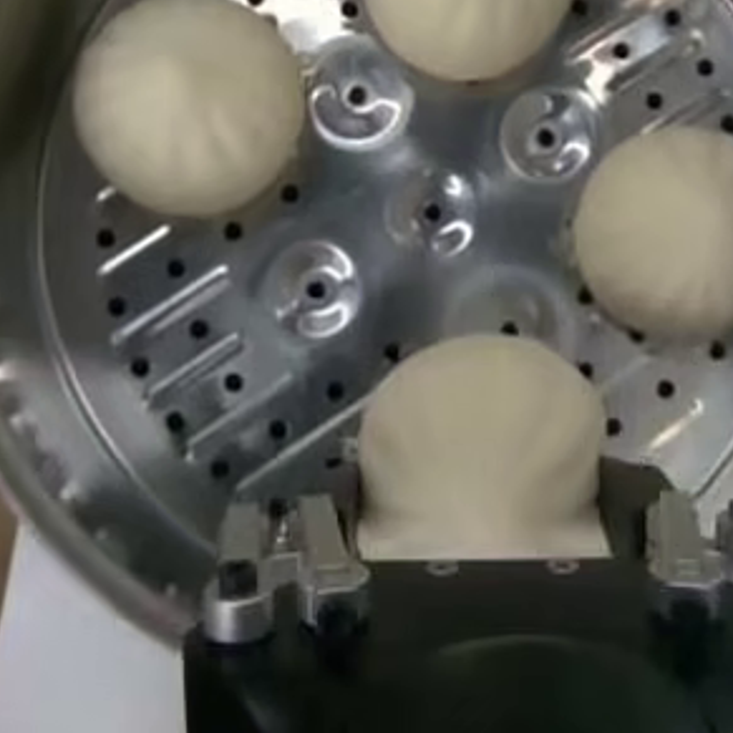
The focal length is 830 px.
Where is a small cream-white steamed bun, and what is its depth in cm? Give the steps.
Location: (190, 79)
Endpoints: (108, 22), (269, 182)
Size in pixels = √((269 − 108)² + (182 − 22)²) = 227 px
True size ≈ 7.3 cm
Distance = focal length × true size ÷ size in pixels = 830 × 7.3 ÷ 227 = 26.7 cm
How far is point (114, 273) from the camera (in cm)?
29.2
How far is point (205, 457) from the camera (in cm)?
29.1
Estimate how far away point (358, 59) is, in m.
0.30
